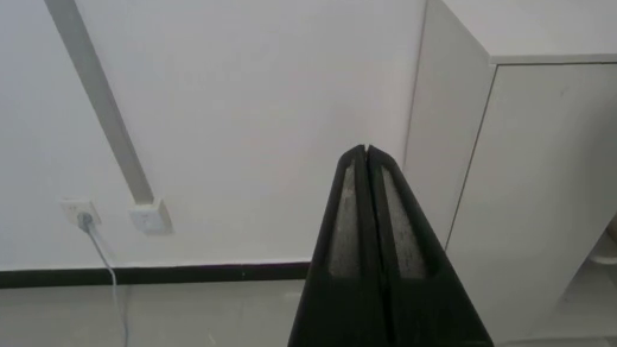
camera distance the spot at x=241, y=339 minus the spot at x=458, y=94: 40.9 centimeters.
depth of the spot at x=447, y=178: 47.8 centimeters.
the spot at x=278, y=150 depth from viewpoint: 69.3 centimeters.
